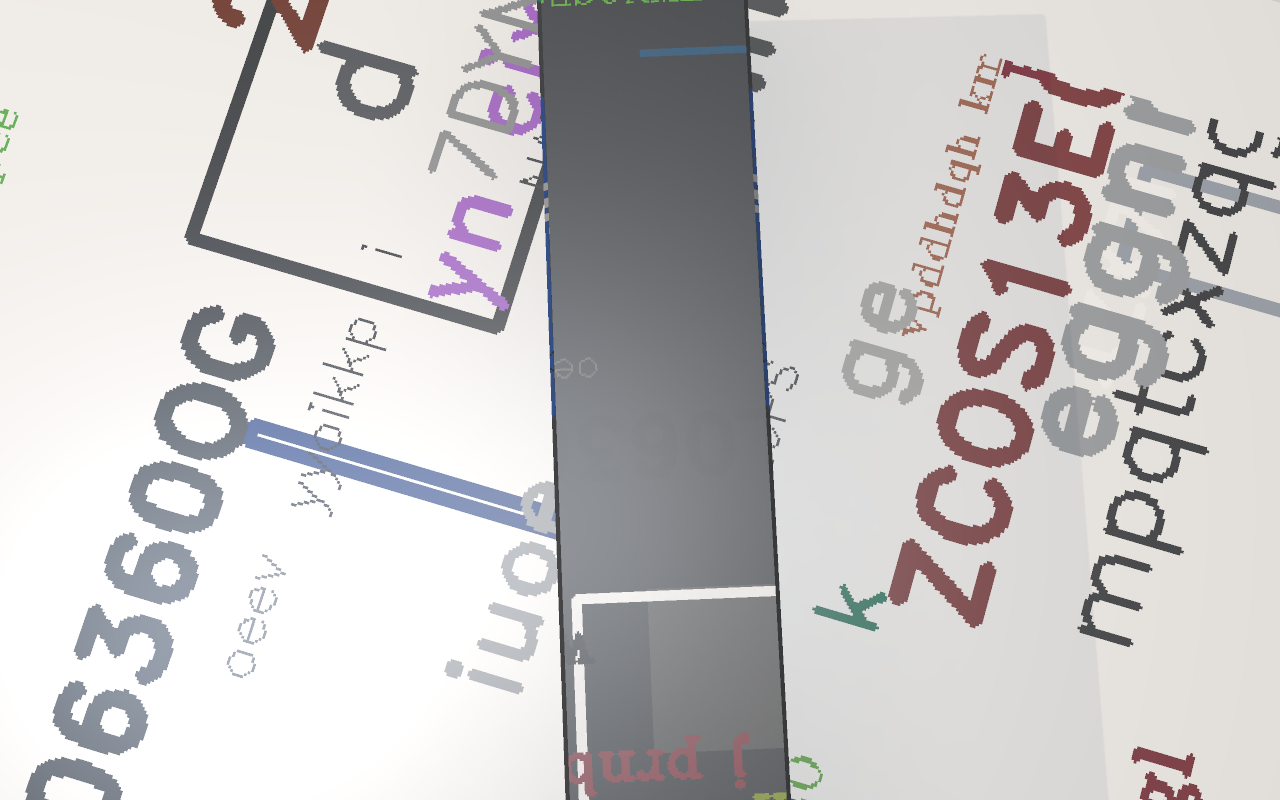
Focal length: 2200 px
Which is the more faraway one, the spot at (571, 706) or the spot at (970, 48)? The spot at (970, 48)
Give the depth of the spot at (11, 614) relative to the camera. 432 mm
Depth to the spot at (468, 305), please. 444 mm
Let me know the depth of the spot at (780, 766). 384 mm
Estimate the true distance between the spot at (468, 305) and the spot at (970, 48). 116 mm
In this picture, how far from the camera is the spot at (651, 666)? 387 mm
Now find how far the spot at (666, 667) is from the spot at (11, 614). 136 mm
